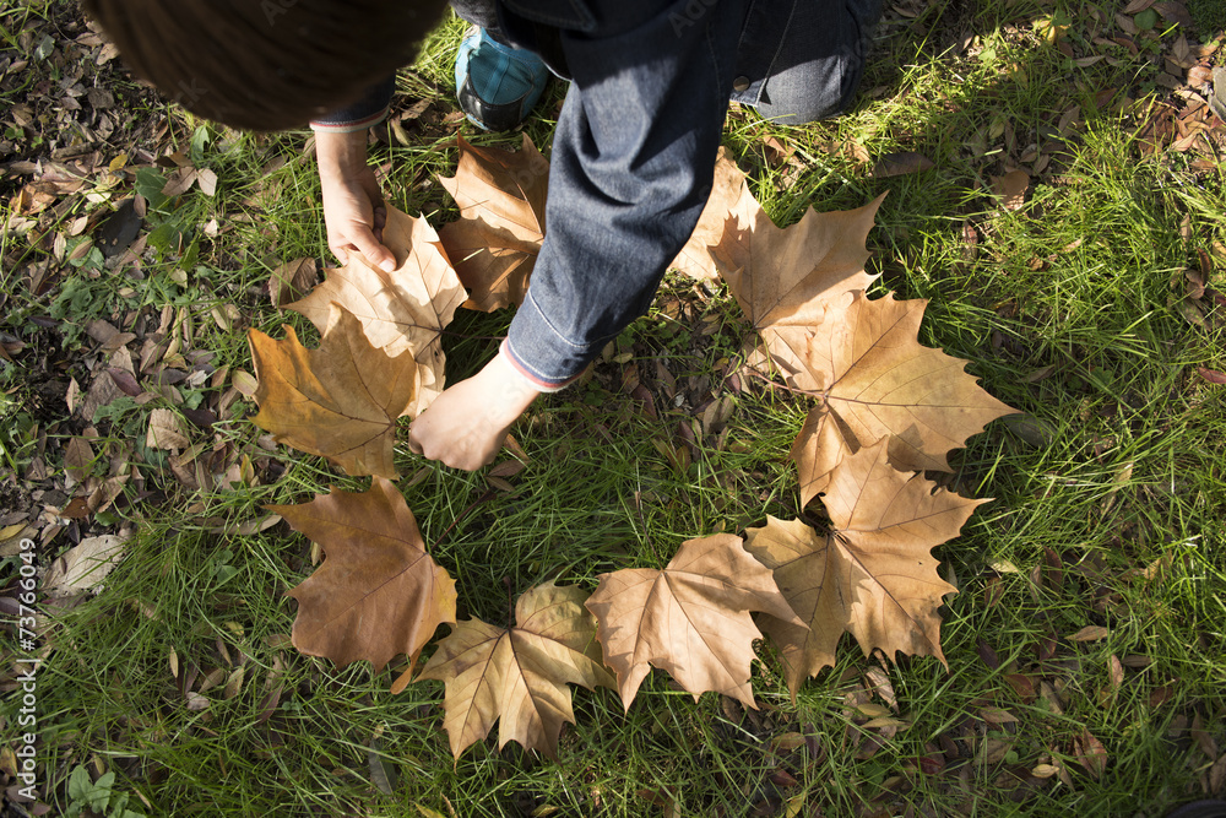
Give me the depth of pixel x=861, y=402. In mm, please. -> 682
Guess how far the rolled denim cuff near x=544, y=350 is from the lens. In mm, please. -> 599
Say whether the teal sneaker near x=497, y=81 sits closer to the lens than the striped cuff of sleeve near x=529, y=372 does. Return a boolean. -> False
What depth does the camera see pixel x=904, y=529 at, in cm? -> 64.6
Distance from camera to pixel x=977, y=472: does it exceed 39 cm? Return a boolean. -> True
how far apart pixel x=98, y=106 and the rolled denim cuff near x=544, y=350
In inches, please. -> 22.0
